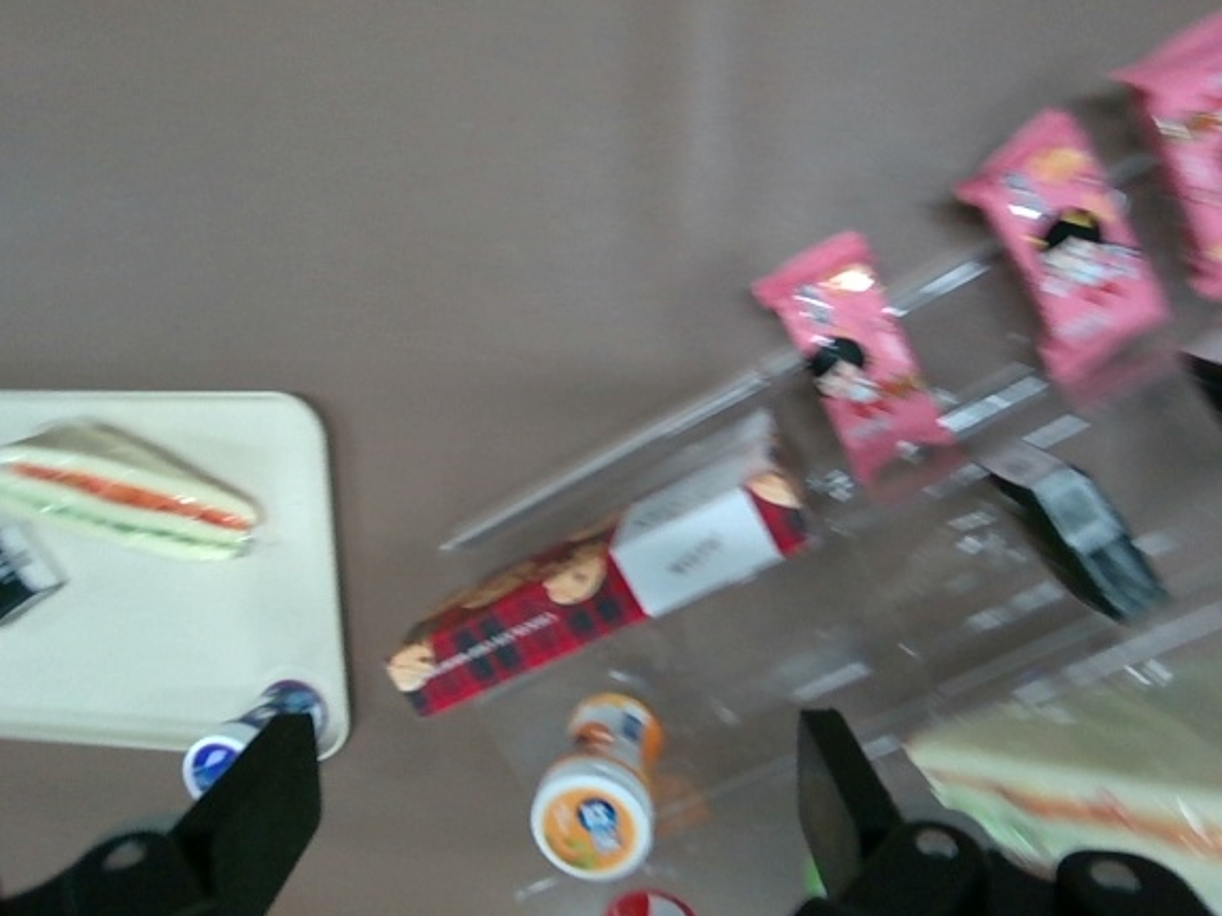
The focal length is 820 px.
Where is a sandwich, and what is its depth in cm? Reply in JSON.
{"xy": [86, 477], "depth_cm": 56.8}
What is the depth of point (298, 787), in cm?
13.0
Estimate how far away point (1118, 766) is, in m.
0.293
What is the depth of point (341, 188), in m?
0.520
